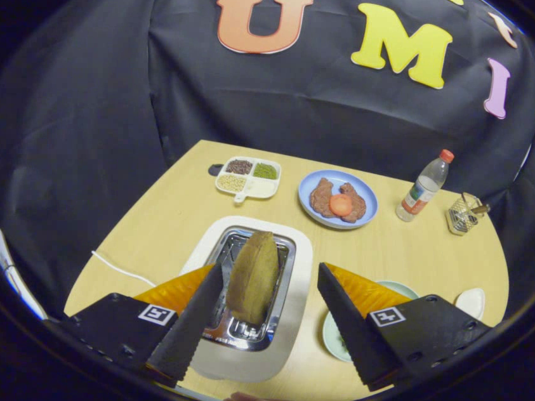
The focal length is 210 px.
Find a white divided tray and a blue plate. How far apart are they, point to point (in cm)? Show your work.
White divided tray: pixel (260, 188), depth: about 49.3 cm
Blue plate: pixel (336, 176), depth: about 55.9 cm
Gap across the image: about 21.0 cm
Depth gap = 55.9 - 49.3 = 6.6 cm
Distance = sqrt(gap across the image^2 + depth gap^2) = sqrt(21.0^2 + 6.6^2) = 22.0 cm
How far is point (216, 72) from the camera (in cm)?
59.0
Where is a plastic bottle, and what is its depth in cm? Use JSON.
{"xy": [432, 176], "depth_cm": 36.7}
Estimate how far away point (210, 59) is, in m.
0.556
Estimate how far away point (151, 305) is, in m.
0.065
